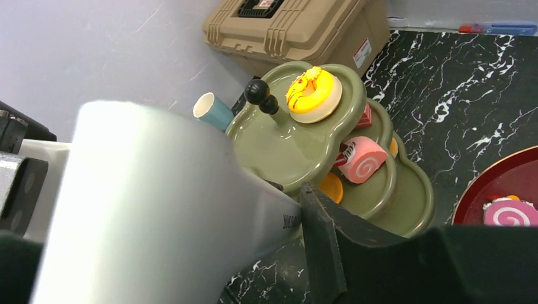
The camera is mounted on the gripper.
Next: overall length of the black knob at (x=258, y=96).

2 inches.

how wide would u say the black knob at (x=258, y=96) is

1 inch.

Which of these is closer to the viewer: the red plate or the black knob at (x=258, y=96)?

The black knob.

The pink swirl pastry at (x=509, y=212) — depth?

14 inches.

